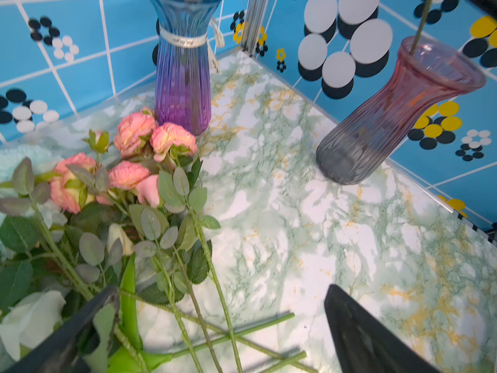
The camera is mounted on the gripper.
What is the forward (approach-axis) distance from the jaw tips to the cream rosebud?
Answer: Looking down the gripper's axis, the fingertips are behind the cream rosebud by 5.9 centimeters.
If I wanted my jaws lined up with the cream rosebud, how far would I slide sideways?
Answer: Measured left/right from the fingertips, the cream rosebud sits 17.9 centimeters to the left.
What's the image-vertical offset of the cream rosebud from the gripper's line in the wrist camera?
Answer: In the wrist view, the vertical jog that puts the tool tip in line with the cream rosebud is 11.6 centimeters down.
